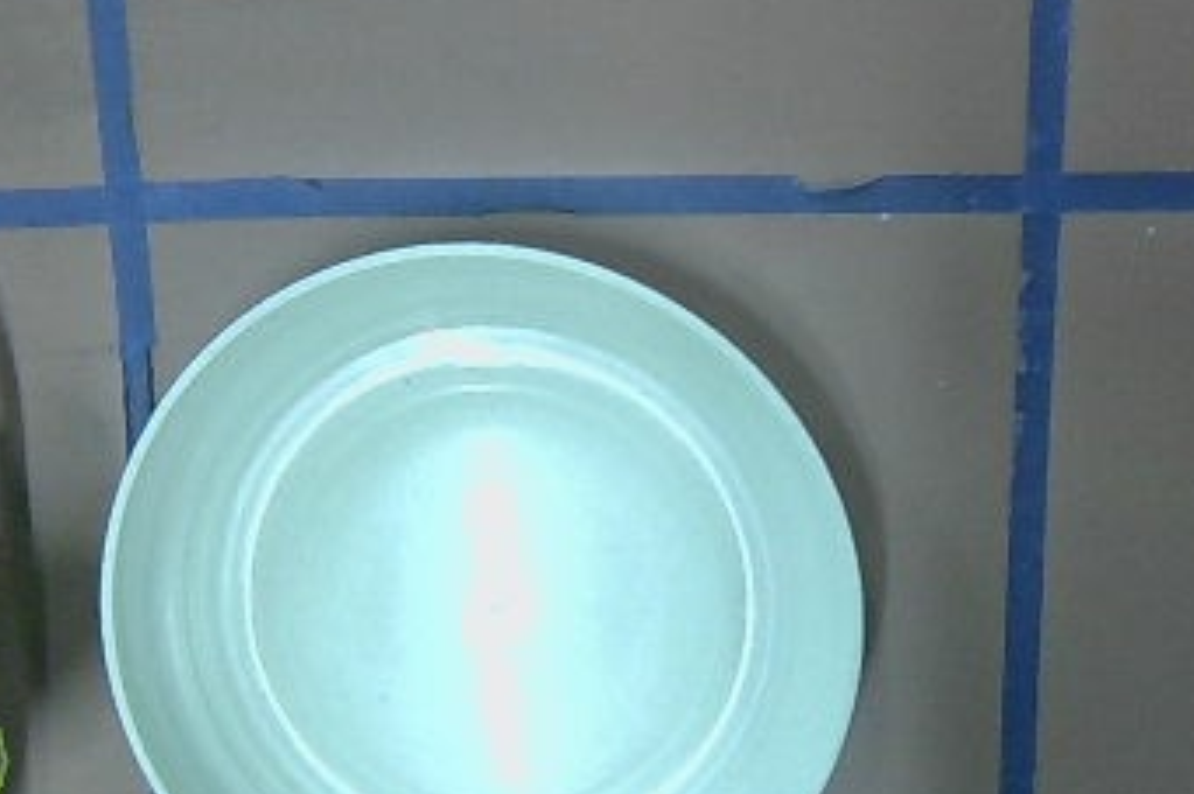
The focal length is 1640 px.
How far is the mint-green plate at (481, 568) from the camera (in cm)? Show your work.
True size ~ 19.7 cm
Edge pixels: (127, 467), (834, 753)
Apparent size = sqrt((834 - 127)**2 + (753 - 467)**2) = 763 px
Distance = focal length * true size / apparent size = 1640 * 19.7 / 763 = 42.3 cm
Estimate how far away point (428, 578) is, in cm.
44.4
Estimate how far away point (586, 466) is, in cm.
43.5
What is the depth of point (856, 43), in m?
0.415
